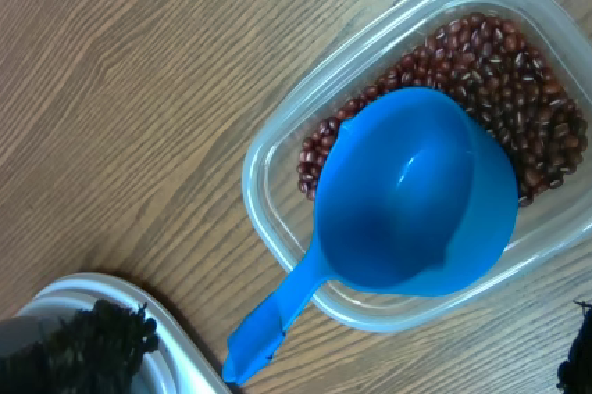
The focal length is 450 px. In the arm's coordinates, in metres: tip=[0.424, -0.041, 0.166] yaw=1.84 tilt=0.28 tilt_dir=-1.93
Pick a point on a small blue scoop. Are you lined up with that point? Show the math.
Small blue scoop: pixel (416, 199)
Spot straight below the gripper: (427, 165)
Error right in the image: about -0.005 m
Error up in the image: about -0.017 m
Image right, in the arm's axes = (cos(yaw), sin(yaw)) = (cos(1.84), sin(1.84)) = (-0.266, 0.964)
Image up, in the arm's axes = (-sin(yaw), cos(yaw)) = (-0.964, -0.266)
Move = error right * image right + error up * image up = -0.005 * (-0.266, 0.964) + (-0.017) * (-0.964, -0.266) = (0.018, 0.000) m
Target = tip + move = (0.424, -0.041) + (0.018, 0.000) = (0.442, -0.041) m
Distance to move = sqrt(0.018^2 + 0.000^2) = 0.018 m
Lined up (within 0.02 m)? 0.018 < 0.02, so yes
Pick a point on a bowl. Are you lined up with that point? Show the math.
Bowl: pixel (567, 212)
Spot straight below the gripper: (427, 165)
Error right in the image: about 0.060 m
Error up in the image: about -0.008 m
Image right, in the arm's axes = (cos(yaw), sin(yaw)) = (cos(1.84), sin(1.84)) = (-0.266, 0.964)
Image up, in the arm's axes = (-sin(yaw), cos(yaw)) = (-0.964, -0.266)
Move = error right * image right + error up * image up = 0.060 * (-0.266, 0.964) + (-0.008) * (-0.964, -0.266) = (-0.008, 0.060) m
Target = tip + move = (0.424, -0.041) + (-0.008, 0.060) = (0.416, 0.019) m
Distance to move = sqrt((-0.008)^2 + 0.060^2) = 0.061 m
Lined up (within 0.02 m)? 0.061 >= 0.02, so no
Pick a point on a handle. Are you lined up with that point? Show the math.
Handle: pixel (256, 339)
Spot straight below the gripper: (427, 165)
Error right in the image: about -0.072 m
Error up in the image: about -0.076 m
Image right, in the arm's axes = (cos(yaw), sin(yaw)) = (cos(1.84), sin(1.84)) = (-0.266, 0.964)
Image up, in the arm's axes = (-sin(yaw), cos(yaw)) = (-0.964, -0.266)
Move = error right * image right + error up * image up = -0.072 * (-0.266, 0.964) + (-0.076) * (-0.964, -0.266) = (0.092, -0.049) m
Target = tip + move = (0.424, -0.041) + (0.092, -0.049) = (0.516, -0.090) m
Distance to move = sqrt(0.092^2 + (-0.049)^2) = 0.104 m
Lined up (within 0.02 m)? 0.104 >= 0.02, so no
